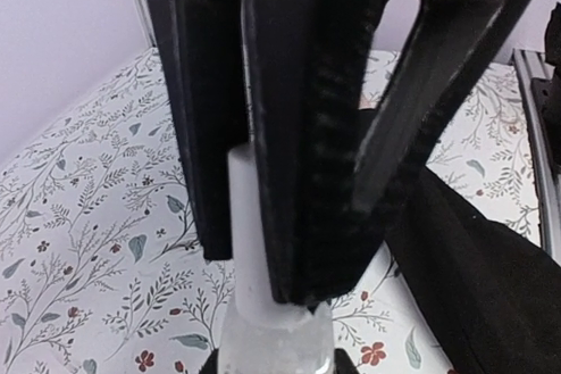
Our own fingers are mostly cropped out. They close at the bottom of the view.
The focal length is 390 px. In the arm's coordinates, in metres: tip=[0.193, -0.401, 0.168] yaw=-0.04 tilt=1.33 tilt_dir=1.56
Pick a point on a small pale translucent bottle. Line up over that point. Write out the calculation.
Small pale translucent bottle: at (276, 347)
Going straight down, the gripper lands at: (278, 364)
Error right in the picture ≈ 0.005 m
Error up in the picture ≈ -0.011 m (as if seen from straight overhead; perspective puts the point's pixel above the landing spot)
Picture right, in the arm's axes = (cos(yaw), sin(yaw)) = (cos(-0.04), sin(-0.04)) = (0.999, -0.040)
Picture up, in the arm's axes = (-sin(yaw), cos(yaw)) = (0.040, 0.999)
Move = error right × picture right + error up × picture up = 0.005 × (0.999, -0.040) + (-0.011) × (0.040, 0.999) = (0.005, -0.011) m
Target = tip + move = (0.193, -0.401) + (0.005, -0.011) = (0.198, -0.412) m
Length of the move = √(0.005² + (-0.011)²) = 0.012 m
Lined up to begin with (within 0.02 m)? 0.012 < 0.02, so yes
